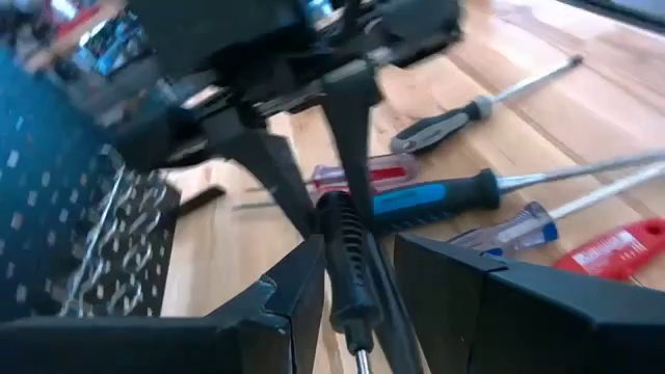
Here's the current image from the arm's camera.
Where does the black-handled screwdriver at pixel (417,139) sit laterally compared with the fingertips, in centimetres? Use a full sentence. The lateral offset of the black-handled screwdriver at pixel (417,139) from the gripper fingertips is 6.8 cm to the right.
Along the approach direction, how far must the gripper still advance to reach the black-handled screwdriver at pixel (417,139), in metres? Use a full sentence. Ignoring sideways offset, the black-handled screwdriver at pixel (417,139) is ahead of the fingertips along the gripper's pointing direction by 0.224 m.
